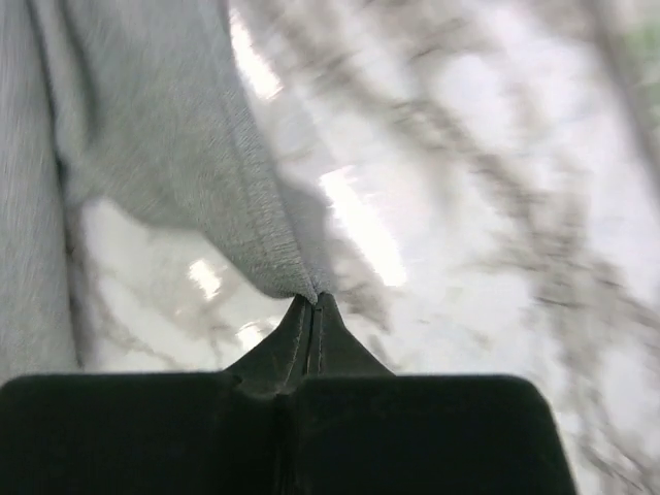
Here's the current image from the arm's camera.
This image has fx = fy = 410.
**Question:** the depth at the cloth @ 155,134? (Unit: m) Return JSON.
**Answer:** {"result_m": 0.19}

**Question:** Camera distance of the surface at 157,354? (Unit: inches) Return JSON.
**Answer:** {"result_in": 10}

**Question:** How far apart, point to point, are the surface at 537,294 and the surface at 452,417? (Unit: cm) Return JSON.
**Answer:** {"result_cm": 27}

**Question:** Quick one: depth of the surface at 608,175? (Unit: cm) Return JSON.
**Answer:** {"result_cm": 26}

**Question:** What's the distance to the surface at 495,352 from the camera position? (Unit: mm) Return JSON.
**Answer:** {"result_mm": 274}

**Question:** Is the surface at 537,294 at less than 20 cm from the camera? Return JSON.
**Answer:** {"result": false}

